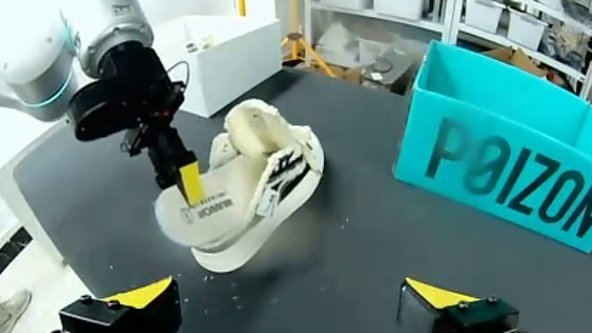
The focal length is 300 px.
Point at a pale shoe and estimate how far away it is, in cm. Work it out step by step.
Position in the image: (250, 190)
Edge pixels: (210, 158), (283, 220)
Size in pixels = √((283 - 210)² + (220 - 158)²) = 96 px
True size ≈ 11.7 cm
Depth = focal length × true size / size in pixels = 300 × 11.7 / 96 = 36.6 cm
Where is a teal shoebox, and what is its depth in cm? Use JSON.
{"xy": [519, 162], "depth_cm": 31.5}
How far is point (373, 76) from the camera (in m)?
1.810
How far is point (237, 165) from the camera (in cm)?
34.5
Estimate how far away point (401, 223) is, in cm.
38.5
